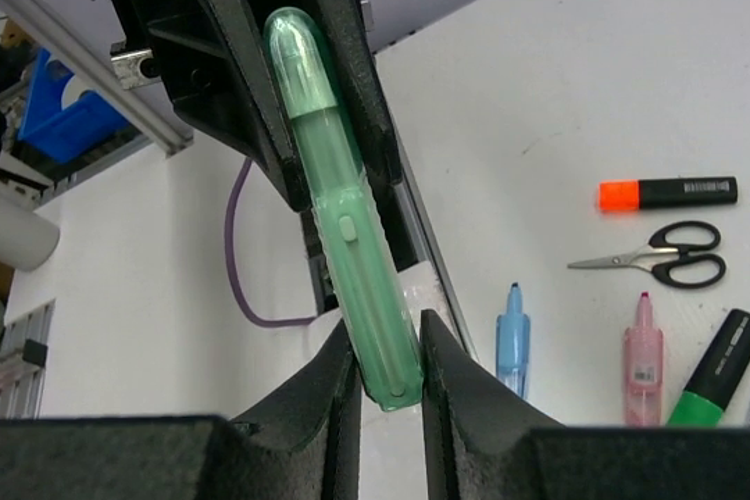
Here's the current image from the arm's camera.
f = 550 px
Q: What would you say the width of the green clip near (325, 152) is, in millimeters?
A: About 12 millimeters across.
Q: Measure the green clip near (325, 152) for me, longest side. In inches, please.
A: Looks like 3.2 inches.
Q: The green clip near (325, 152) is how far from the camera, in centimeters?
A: Its depth is about 10.3 centimeters.
